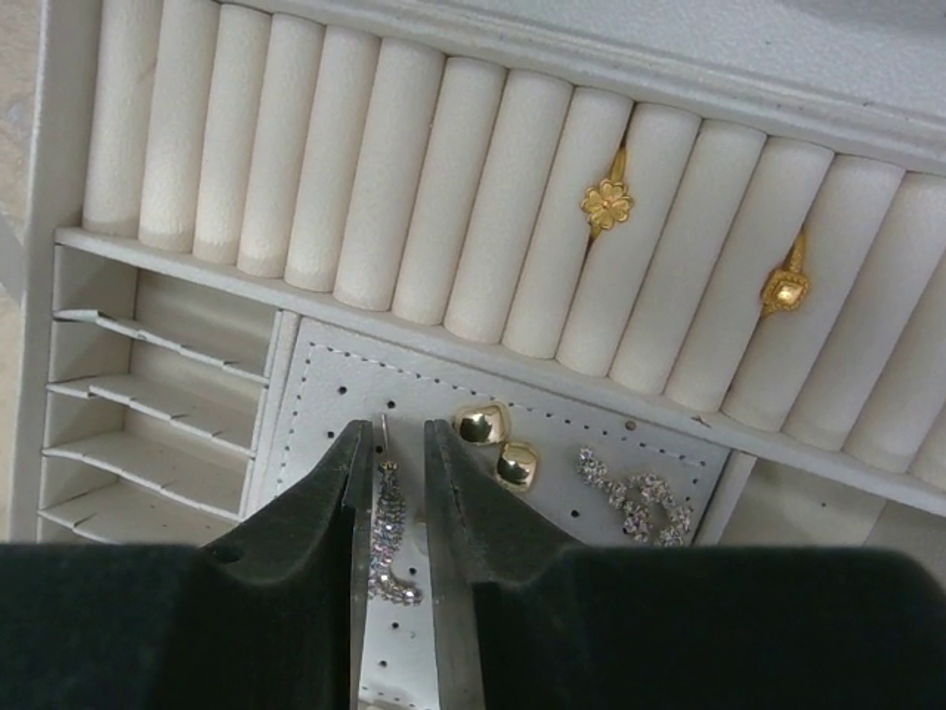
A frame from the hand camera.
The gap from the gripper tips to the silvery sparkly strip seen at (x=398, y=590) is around 4.4 centimetres.
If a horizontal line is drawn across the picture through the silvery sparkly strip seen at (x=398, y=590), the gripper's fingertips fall above it.
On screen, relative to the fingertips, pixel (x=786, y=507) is lower.
